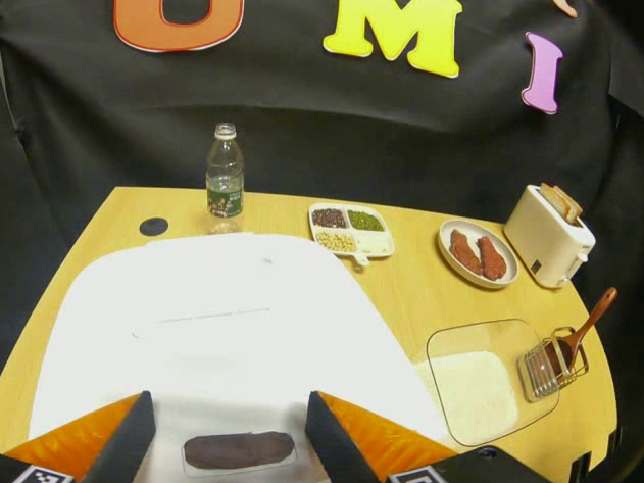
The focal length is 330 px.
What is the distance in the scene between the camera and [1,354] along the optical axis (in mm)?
448

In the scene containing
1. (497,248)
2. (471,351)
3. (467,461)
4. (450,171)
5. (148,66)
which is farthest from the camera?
(450,171)

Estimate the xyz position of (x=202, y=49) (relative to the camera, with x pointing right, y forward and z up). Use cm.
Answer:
(-20.2, 50.9, 44.0)

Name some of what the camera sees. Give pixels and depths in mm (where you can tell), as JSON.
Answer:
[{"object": "white toaster", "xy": [548, 235]}, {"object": "white rice cooker", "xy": [225, 324]}, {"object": "dark button", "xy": [238, 449]}, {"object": "wooden table", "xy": [408, 293], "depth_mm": 479}, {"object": "water bottle", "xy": [225, 171]}]

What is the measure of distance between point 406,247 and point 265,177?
1.151ft

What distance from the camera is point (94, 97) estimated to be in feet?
1.614

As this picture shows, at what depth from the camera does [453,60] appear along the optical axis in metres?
0.607

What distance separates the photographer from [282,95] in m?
0.606

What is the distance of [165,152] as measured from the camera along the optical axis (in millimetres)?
615

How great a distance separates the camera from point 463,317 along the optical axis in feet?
1.513

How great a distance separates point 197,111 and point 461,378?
69.0 centimetres

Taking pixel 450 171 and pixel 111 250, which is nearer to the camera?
pixel 111 250

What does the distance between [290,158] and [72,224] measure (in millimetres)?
581

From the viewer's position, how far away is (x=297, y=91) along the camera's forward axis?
1.994 ft

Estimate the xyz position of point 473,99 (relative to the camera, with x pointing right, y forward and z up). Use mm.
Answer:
(403, 683, 400)

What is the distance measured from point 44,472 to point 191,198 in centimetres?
59.8

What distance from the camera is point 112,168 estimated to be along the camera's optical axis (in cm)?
60.3

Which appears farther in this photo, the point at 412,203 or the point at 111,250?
the point at 412,203
